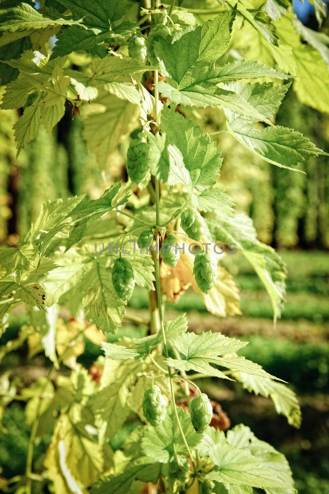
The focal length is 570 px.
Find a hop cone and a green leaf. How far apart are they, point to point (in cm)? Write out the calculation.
Hop cone: at (137, 160), depth ≈ 49.4 cm
Green leaf: at (211, 100), depth ≈ 47.1 cm
Gap across the image ≈ 7.8 cm
Depth gap = 49.4 − 47.1 = 2.3 cm
Total distance = √(gap across the image² + depth gap²) = √(7.8² + 2.3²) = 8.1 cm
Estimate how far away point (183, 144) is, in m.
0.48
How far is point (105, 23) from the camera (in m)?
0.53
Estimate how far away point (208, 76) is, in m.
0.49
